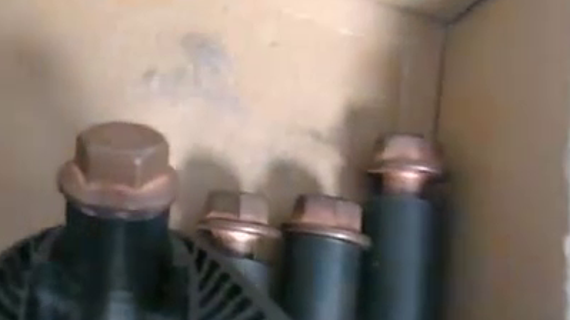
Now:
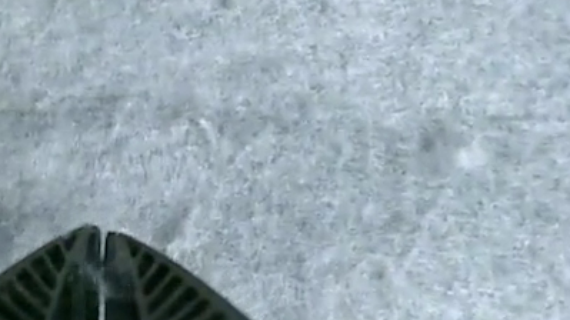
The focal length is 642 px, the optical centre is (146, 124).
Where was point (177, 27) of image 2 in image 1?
out of view
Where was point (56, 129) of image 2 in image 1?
out of view
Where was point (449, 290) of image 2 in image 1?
out of view
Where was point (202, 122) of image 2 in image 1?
out of view
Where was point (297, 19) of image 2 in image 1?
out of view
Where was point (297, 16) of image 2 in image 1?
out of view
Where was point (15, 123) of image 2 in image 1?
out of view
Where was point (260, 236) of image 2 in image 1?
out of view
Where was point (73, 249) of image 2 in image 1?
on the gripper
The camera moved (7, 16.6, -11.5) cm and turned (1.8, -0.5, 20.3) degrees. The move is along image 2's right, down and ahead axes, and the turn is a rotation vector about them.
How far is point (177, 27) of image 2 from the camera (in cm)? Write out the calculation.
In image 1: out of view, so can't triangulate
Depth ≈ 24.3 cm
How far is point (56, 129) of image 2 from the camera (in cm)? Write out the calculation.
In image 1: out of view, so can't triangulate
Depth ≈ 22.9 cm
